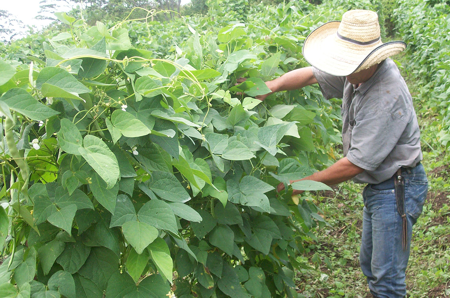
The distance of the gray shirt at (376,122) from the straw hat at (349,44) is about 0.3 meters.
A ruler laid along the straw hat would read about 0.4 meters.
